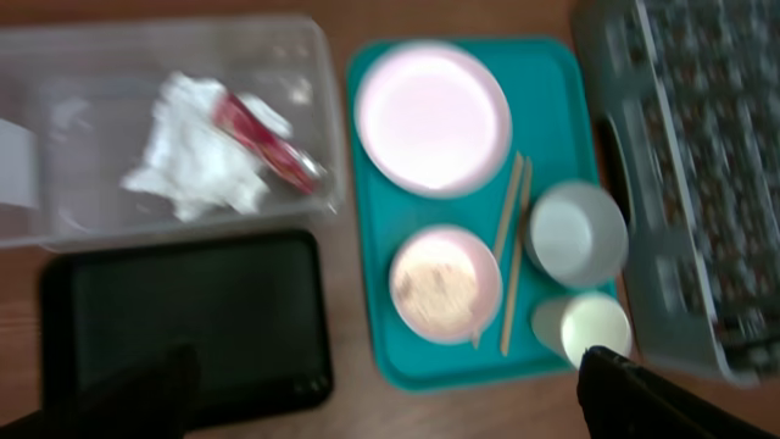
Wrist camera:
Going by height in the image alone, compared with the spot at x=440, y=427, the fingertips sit higher.
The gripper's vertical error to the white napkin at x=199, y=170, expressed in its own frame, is 2.2 inches down.
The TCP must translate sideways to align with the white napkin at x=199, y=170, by 7.6 inches to the left.
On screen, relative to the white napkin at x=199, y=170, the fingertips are lower.
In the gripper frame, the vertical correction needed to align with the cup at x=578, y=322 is 7.7 inches down.
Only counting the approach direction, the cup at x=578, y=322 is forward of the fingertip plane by 9.6 inches.
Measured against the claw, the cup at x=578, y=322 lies right.
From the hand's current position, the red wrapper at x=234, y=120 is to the left.
